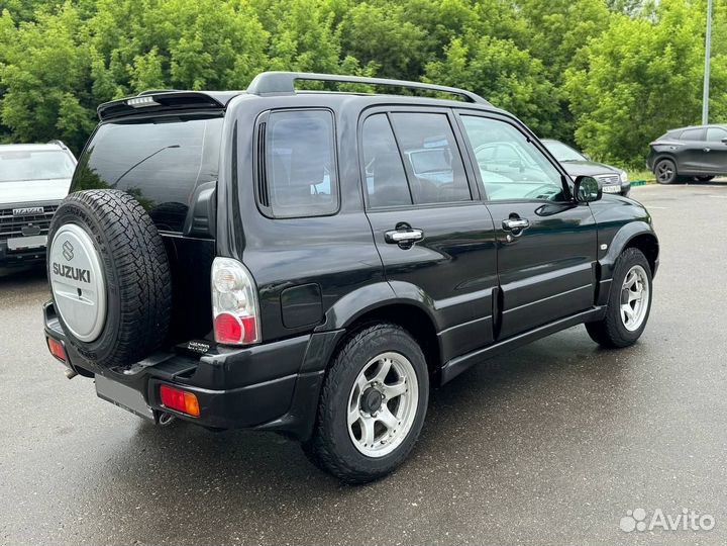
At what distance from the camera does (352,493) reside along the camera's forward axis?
3.10 meters

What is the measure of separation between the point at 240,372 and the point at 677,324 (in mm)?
4269

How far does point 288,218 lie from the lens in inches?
113

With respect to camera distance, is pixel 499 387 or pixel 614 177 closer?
pixel 499 387

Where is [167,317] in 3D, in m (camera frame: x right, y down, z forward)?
(-0.83, 0.19, 2.82)

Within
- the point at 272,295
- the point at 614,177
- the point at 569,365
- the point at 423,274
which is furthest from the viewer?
the point at 614,177

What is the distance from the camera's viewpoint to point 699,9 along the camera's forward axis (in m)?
26.9

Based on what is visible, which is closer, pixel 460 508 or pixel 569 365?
pixel 460 508

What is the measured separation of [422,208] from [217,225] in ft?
3.71

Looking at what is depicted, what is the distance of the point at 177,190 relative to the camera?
9.71 feet

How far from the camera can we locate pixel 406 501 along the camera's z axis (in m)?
3.01

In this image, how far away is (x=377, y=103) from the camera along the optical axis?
11.0 ft

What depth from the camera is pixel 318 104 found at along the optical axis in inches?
122

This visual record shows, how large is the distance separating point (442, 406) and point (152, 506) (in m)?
1.78

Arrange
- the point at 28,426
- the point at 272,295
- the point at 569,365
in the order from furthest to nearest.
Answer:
the point at 569,365, the point at 28,426, the point at 272,295

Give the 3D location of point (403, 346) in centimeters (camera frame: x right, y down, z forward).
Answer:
(19, 35, 320)

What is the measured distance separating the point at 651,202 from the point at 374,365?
13.0m

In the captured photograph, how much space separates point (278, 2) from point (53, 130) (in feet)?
43.3

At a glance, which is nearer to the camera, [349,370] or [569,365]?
[349,370]

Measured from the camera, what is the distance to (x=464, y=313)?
11.6 ft

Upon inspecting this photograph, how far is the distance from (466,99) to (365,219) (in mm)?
1523

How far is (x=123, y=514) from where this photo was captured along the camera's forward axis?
2.98 meters

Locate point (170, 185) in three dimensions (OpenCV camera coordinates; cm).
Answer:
(-87, -39, 300)
